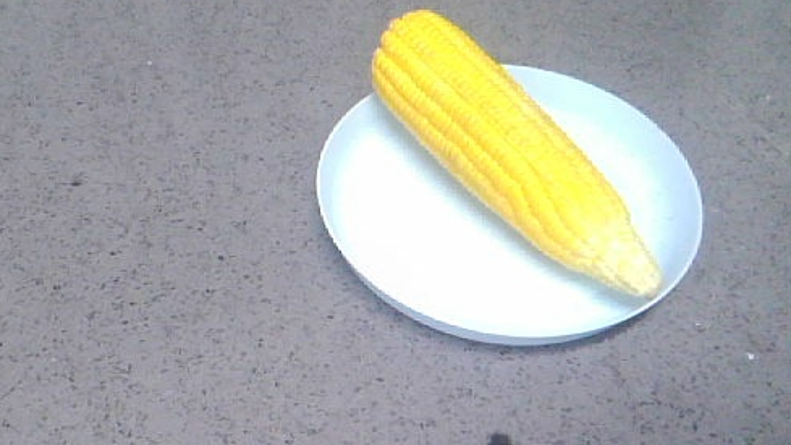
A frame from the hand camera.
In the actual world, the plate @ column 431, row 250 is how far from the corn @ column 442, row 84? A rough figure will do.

8 centimeters

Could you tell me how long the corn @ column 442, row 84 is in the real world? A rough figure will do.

18 centimeters

